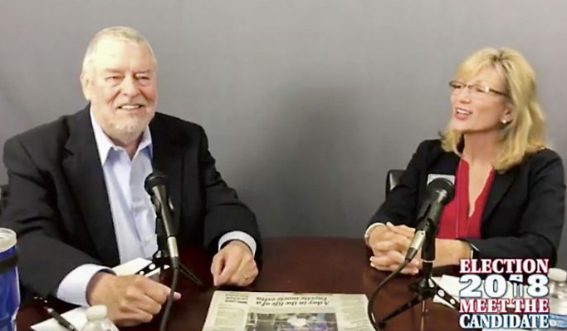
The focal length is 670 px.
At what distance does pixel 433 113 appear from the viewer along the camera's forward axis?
2.58m

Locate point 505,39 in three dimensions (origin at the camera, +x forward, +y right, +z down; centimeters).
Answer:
(248, 82, -47)

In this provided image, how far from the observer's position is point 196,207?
2.05 metres

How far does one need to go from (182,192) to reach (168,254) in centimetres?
55

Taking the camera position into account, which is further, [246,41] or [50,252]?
[246,41]

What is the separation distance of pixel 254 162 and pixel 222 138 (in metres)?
0.16

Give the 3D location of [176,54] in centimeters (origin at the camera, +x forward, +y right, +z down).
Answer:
(255, -41, -42)

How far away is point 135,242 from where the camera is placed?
1971 millimetres

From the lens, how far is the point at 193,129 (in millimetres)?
2128

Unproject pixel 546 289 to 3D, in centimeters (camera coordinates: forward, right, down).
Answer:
(139, 55, 26)

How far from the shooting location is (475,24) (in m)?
2.48

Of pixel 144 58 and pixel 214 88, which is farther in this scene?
pixel 214 88

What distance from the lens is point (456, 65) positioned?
252cm

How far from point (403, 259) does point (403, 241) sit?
84mm

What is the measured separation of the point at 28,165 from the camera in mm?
1807

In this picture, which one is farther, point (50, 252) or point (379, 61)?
point (379, 61)

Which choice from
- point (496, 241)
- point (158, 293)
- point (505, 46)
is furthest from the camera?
point (505, 46)

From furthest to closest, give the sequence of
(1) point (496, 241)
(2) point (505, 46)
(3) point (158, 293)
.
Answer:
(2) point (505, 46), (1) point (496, 241), (3) point (158, 293)

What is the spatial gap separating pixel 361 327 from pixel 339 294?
0.62 ft

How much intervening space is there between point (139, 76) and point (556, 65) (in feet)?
5.04

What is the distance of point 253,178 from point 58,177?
3.31 feet

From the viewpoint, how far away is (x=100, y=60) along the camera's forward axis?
1904 millimetres

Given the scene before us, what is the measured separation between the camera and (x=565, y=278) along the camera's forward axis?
1.38 meters
